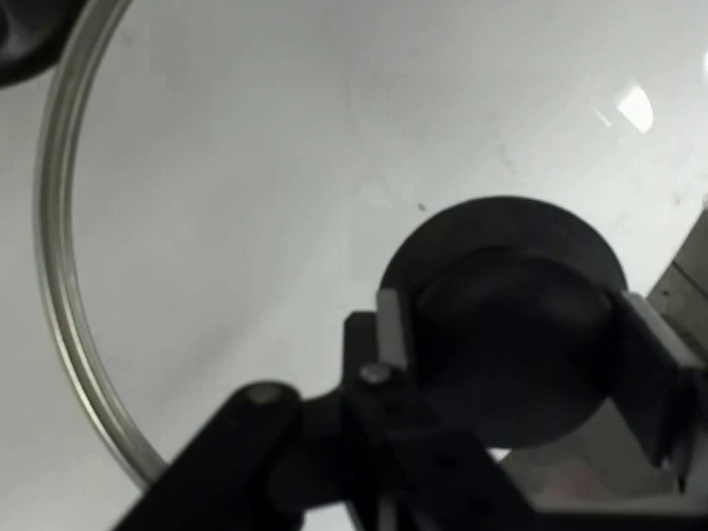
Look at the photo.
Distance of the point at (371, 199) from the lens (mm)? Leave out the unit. 340
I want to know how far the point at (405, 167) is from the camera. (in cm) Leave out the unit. 34.0
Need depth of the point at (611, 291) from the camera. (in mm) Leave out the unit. 162
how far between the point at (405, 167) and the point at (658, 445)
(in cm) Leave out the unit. 21.9
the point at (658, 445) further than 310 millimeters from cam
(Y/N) N
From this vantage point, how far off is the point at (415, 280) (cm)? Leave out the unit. 16.3
